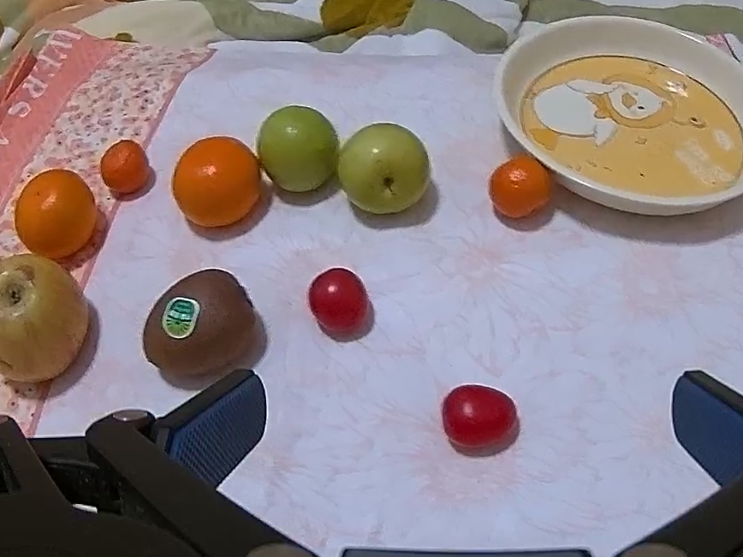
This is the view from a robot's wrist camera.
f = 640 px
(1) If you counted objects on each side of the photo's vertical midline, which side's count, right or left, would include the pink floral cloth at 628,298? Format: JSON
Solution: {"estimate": "right"}
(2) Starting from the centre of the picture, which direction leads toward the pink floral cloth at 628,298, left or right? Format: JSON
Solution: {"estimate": "right"}
